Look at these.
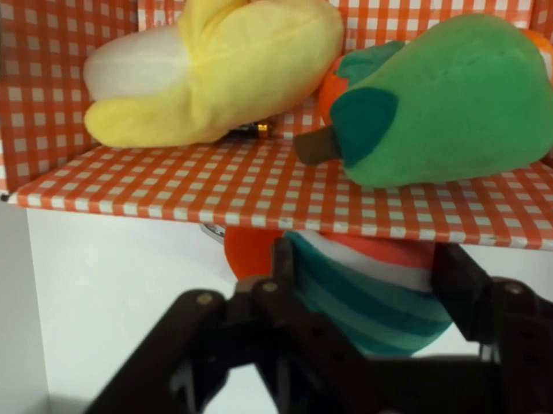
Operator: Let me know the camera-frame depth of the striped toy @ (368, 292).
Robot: about 15.4 centimetres
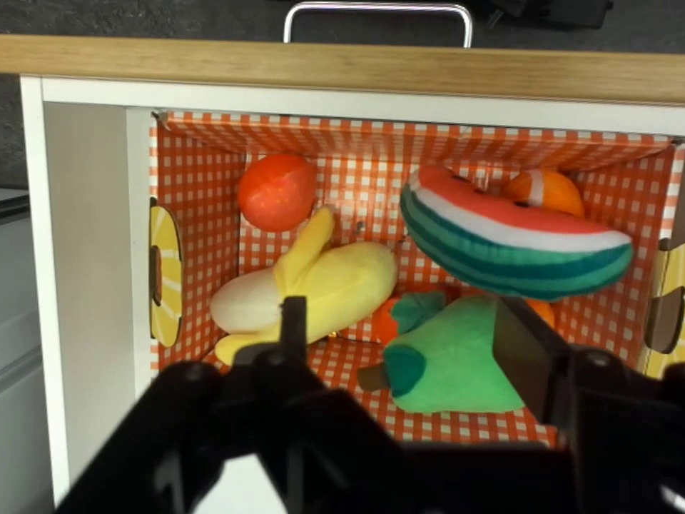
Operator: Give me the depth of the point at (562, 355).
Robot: about 13.2 centimetres
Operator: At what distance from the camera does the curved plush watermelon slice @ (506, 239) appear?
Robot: about 27.2 centimetres
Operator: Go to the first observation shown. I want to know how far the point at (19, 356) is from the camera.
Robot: about 31.3 centimetres
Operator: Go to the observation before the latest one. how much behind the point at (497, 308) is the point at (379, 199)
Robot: about 6.0 centimetres
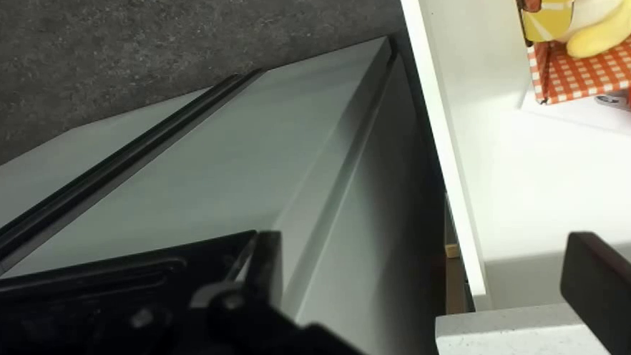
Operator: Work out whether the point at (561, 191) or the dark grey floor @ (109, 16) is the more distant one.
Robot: the dark grey floor @ (109, 16)
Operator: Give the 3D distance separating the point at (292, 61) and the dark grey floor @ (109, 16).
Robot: about 50.1 centimetres
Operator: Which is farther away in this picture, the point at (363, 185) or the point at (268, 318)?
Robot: the point at (363, 185)
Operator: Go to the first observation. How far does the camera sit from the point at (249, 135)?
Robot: about 24.0 centimetres
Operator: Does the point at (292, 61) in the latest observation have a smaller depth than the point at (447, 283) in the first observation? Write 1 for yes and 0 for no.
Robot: 0
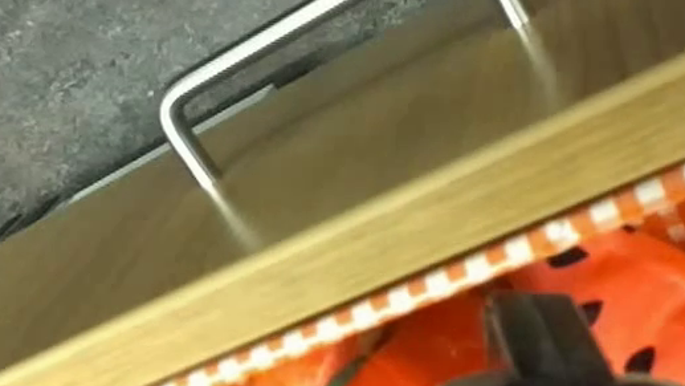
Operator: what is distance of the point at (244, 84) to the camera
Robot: about 113.6 centimetres
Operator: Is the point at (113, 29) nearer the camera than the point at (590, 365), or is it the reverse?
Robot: the point at (590, 365)
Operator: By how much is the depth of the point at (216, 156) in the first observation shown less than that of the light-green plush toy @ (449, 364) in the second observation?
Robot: 7.1 centimetres
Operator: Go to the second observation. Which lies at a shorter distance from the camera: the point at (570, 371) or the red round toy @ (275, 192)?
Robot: the point at (570, 371)
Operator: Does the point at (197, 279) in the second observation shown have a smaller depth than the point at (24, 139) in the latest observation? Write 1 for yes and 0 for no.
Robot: 1
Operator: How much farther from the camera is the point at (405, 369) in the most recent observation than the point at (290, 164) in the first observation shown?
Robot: 8.4 centimetres
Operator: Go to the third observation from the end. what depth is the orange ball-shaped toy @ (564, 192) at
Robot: about 31.5 centimetres
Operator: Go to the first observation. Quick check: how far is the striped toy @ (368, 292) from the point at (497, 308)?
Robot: about 5.1 centimetres
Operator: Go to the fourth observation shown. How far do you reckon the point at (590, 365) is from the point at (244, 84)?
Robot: about 102.0 centimetres
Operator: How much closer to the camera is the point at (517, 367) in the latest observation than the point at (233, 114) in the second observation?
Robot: 13.6 centimetres
